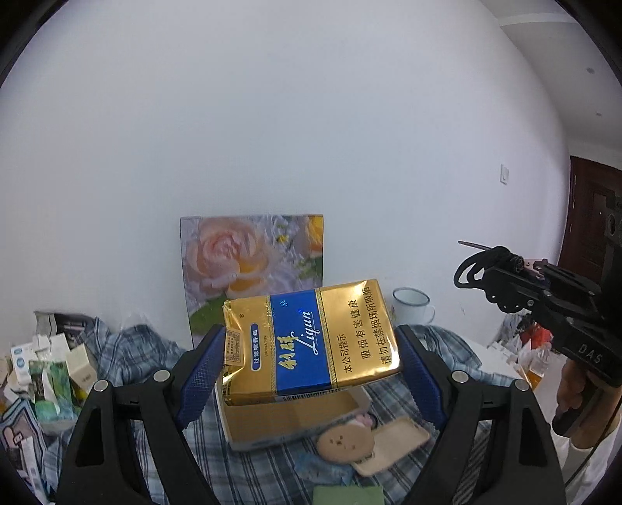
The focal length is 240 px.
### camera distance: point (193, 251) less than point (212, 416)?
nope

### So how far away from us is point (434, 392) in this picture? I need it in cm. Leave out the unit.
6.5

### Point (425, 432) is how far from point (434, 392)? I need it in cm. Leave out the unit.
35.4

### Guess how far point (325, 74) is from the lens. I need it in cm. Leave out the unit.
43.0

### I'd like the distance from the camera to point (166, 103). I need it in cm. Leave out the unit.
33.6

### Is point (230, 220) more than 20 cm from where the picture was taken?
yep

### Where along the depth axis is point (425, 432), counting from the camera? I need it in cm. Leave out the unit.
28.5

